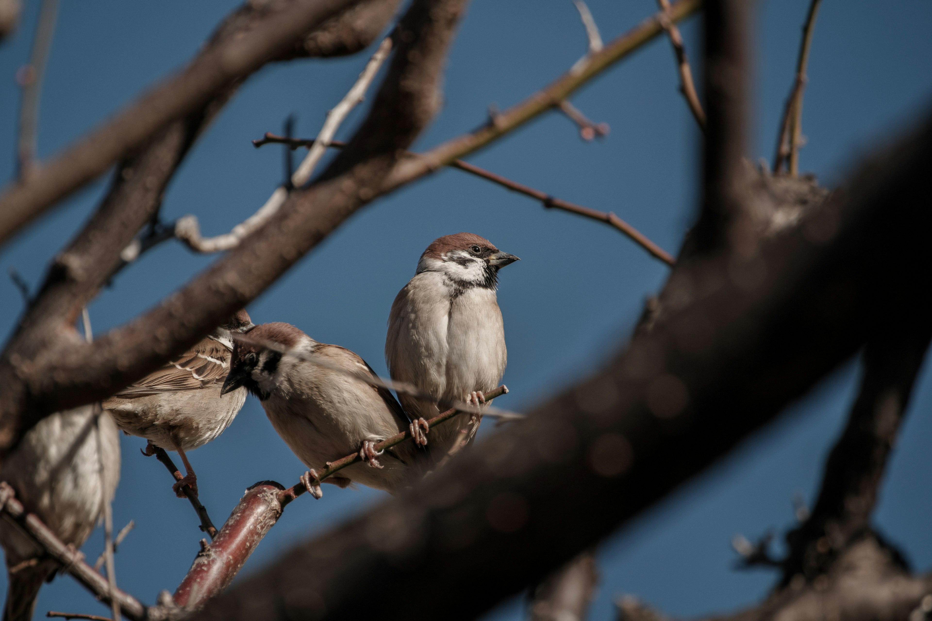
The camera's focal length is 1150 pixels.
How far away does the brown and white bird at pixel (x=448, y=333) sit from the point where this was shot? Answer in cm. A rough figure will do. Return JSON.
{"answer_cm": 56}

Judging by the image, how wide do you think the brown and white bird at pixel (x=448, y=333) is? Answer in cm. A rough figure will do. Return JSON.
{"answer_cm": 6}

